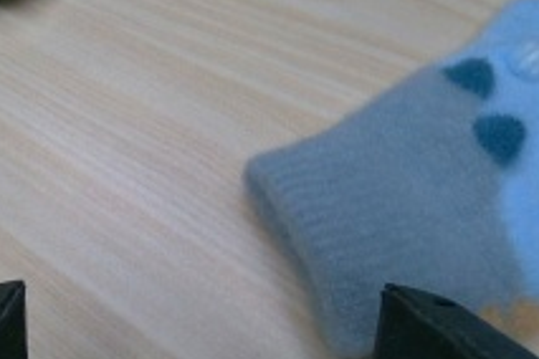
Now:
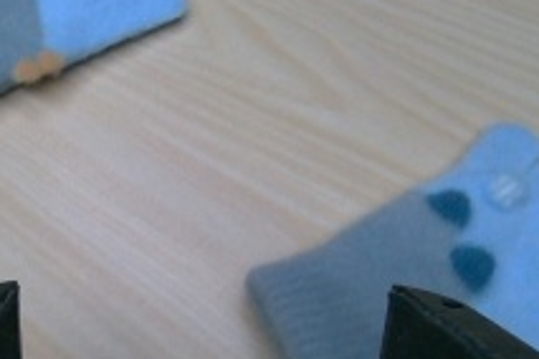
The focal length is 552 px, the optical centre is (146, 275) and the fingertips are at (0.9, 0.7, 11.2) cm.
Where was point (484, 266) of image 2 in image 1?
[513, 135]
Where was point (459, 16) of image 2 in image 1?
out of view
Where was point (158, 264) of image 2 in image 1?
[147, 167]
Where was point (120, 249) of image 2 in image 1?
[105, 155]
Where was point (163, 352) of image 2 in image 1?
[155, 256]
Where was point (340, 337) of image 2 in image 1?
[352, 217]
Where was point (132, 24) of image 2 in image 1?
out of view
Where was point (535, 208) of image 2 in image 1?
out of view
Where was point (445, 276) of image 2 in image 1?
[469, 149]
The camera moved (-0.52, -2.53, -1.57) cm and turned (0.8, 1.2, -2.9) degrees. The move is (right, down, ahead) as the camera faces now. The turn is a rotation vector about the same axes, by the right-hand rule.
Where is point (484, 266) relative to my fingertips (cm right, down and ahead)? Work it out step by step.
Match in image 1: (513, 135)
Lens distortion: small
Corrected for the turn = (513, 135) rotated by (-0.8, -1.2, 2.9) degrees = (502, 163)
Disparity in y = 163 - 266 = -103 px
Pixels from centre = 163 - 275 = -112 px
Depth = (focal length × move down - pixels from centre × move ahead) / disparity = (552 × (-2.53) - (-112) × (-1.57)) / (-103) = (-1396.56 - 175.84) / (-103) = -1572.4 / (-103) = 15.3 cm
Right of the camera = (x - centre x) × depth / focal length = (484 - 146) × 15.3 / 552 = 9.4 cm
Down from the camera = (y - centre y) × depth / focal length = (266 - 275) × 15.3 / 552 = -0.2 cm
From the fingertips = (right, down, depth) - fingertips = (9.4, -0.2, 15.3) - (0.9, 0.7, 11.2) = (8.5, -0.9, 4.1) cm
Is that point where the fingertips would close? no
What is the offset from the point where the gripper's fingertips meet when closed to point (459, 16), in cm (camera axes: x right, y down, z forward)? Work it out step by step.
Match in image 1: out of view, so can't triangulate
Depth by eye ≈ 21.6 cm
Right of the camera ≈ 12.4 cm
Down from the camera ≈ -10.3 cm
From the fingertips = (right, down, depth) - fingertips = (12.4, -10.3, 21.6) - (0.9, 0.7, 11.2) = (11.5, -11.0, 10.4) cm
Is that point where the fingertips would close? no
